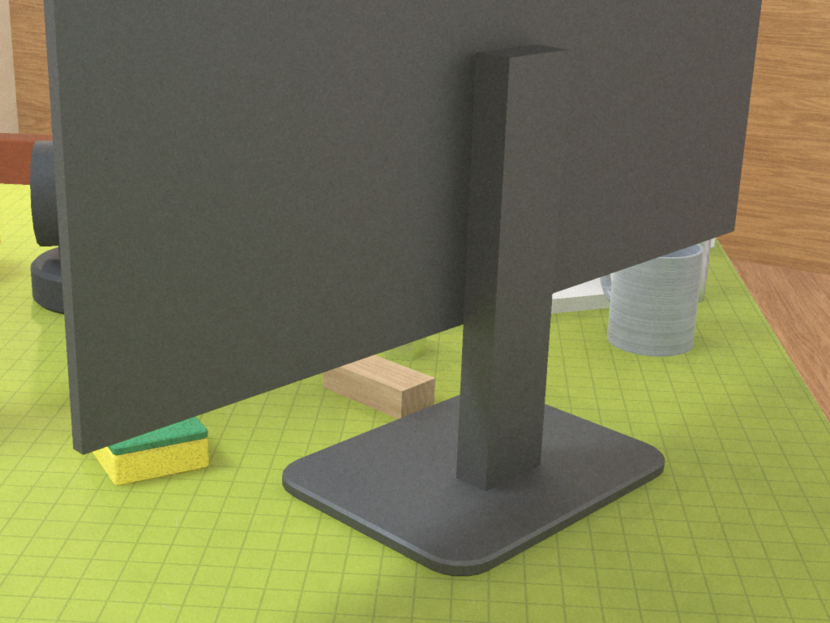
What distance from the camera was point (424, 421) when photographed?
2.926ft

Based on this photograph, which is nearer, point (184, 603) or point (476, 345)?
point (184, 603)

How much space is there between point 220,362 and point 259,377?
3.0 cm

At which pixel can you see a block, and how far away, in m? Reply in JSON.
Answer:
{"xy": [382, 385], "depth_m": 0.921}

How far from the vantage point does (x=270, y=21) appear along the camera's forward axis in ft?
2.001

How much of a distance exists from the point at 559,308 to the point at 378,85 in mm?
508

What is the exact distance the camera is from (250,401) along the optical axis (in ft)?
3.079

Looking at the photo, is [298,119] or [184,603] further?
[184,603]

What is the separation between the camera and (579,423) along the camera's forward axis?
89.7 centimetres

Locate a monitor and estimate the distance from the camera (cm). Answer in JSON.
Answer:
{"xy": [383, 225], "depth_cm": 70.4}

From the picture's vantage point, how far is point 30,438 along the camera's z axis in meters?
0.869

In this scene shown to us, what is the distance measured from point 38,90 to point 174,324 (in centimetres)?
524.8

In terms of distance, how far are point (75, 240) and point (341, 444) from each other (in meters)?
0.331

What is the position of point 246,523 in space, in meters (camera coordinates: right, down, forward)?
(-0.103, 0.129, 0.768)

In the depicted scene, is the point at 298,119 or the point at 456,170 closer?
the point at 298,119

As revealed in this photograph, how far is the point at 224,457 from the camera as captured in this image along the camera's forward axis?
85.2cm

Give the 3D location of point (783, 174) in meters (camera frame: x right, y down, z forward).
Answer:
(1.226, -0.457, 4.214)

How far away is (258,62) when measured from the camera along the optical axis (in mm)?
611

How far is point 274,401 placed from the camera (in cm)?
94.1
